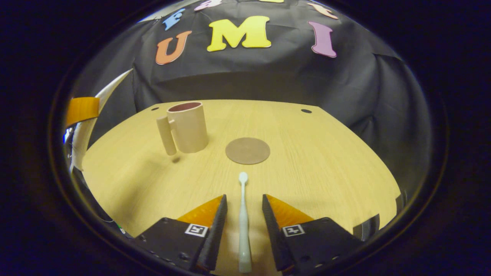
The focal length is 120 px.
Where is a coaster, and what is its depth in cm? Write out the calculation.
Pixel: (247, 150)
Edges: (225, 151), (270, 151)
Span in pixels = 270 − 225 = 45 px
Real span ≈ 9.3 cm
Depth = focal length × real span / span in pixels = 120 × 9.3 / 45 = 24.8 cm
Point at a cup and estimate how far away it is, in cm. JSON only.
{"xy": [187, 126], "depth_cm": 20.6}
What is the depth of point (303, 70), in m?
0.47
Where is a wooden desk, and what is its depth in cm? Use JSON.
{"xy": [326, 161], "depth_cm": 21.7}
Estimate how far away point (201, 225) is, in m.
0.07
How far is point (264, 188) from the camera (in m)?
0.17
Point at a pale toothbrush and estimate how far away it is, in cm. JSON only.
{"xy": [243, 218], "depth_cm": 12.1}
